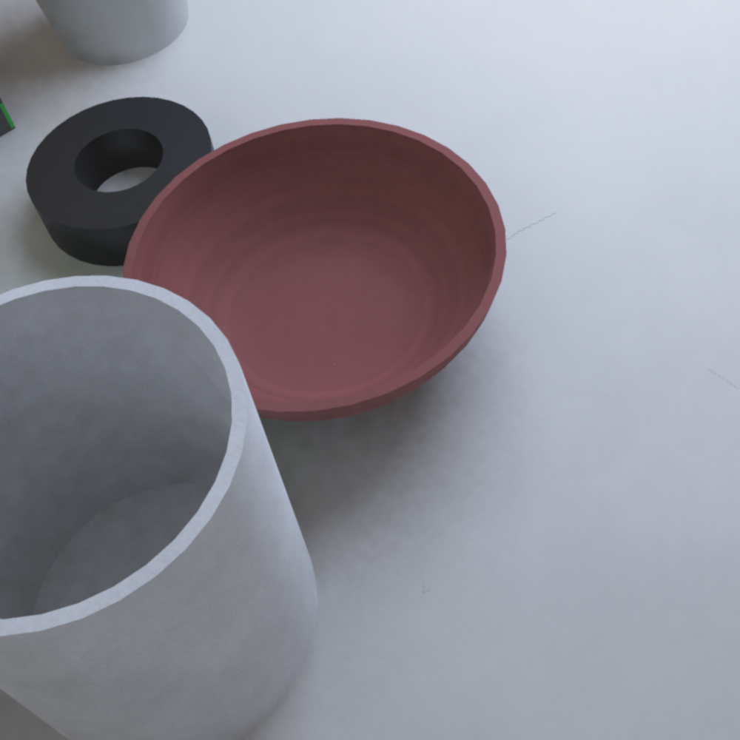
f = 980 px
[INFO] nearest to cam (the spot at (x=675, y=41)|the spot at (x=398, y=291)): spot at (x=398, y=291)
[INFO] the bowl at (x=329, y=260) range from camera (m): 0.33
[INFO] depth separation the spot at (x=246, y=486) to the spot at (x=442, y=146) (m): 0.12
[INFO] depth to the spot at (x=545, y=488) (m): 0.28
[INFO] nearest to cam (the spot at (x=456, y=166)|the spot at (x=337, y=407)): spot at (x=337, y=407)
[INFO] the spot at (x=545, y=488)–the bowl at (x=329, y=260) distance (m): 0.11
